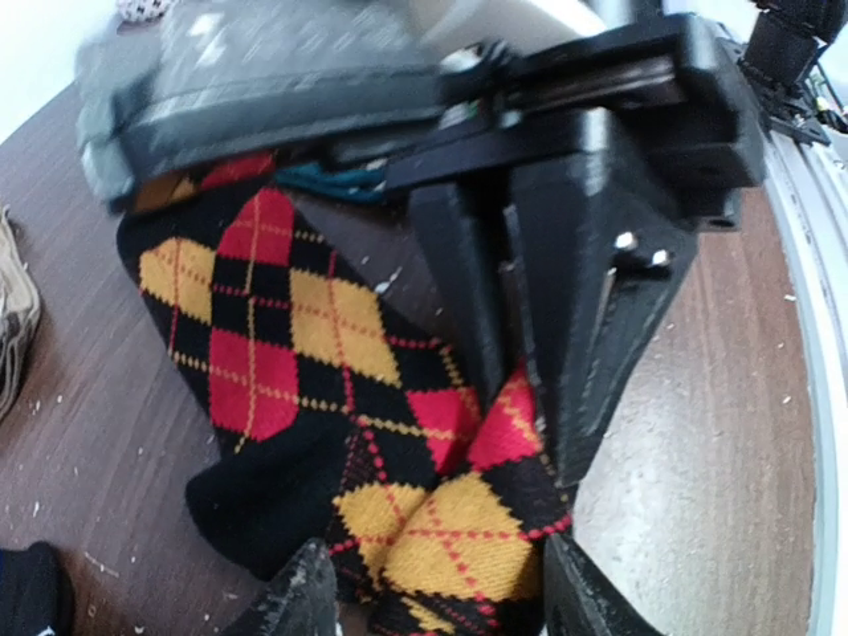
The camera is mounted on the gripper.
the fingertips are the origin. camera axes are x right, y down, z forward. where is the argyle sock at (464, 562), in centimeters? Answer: (0.5, -0.1, -0.5)
